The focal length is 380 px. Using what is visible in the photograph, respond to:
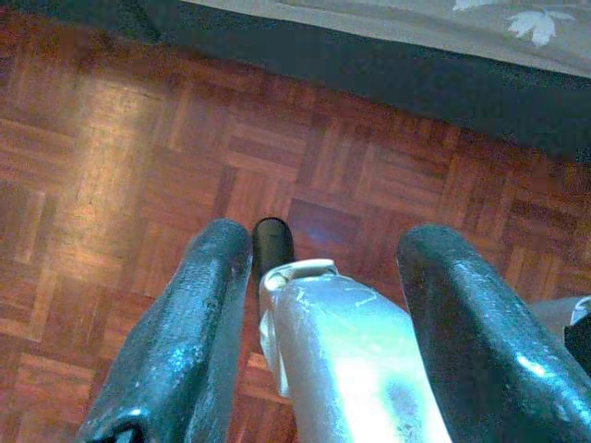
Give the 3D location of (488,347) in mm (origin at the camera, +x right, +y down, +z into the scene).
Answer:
(30, 20, 60)

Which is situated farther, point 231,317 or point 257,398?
point 257,398

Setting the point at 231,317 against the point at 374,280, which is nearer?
the point at 231,317

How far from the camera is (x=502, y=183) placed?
2.203ft

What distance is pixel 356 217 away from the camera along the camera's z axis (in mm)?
661

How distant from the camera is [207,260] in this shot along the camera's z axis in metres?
0.074

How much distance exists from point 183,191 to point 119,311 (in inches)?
9.13

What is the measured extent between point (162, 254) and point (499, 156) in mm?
612

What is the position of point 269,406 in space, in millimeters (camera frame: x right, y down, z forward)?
(-54, 326, 659)

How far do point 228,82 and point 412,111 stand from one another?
1.017 ft

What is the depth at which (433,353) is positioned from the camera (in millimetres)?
83

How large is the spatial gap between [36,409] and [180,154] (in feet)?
1.646

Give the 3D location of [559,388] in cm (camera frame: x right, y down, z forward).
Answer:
(3.7, 2.4, 5.3)

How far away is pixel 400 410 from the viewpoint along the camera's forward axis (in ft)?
0.379

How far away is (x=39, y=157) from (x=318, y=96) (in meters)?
0.481

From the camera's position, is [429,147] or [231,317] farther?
[429,147]

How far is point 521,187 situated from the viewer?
2.210 feet

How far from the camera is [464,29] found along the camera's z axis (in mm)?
366

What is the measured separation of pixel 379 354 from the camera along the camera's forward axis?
133 mm

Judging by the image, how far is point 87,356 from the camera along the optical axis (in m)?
0.642

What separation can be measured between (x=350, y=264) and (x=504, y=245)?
28.1 centimetres
